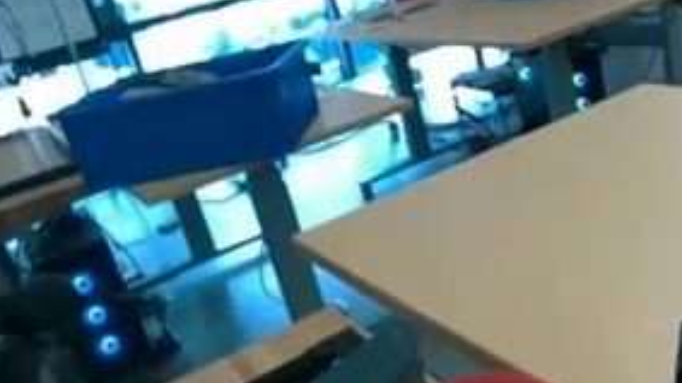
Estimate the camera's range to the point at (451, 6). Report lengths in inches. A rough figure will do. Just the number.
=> 140
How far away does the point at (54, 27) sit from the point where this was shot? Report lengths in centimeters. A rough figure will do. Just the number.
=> 428
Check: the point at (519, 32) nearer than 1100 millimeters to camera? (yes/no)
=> no
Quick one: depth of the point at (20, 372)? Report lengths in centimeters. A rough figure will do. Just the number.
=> 51
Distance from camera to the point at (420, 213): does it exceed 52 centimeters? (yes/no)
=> yes
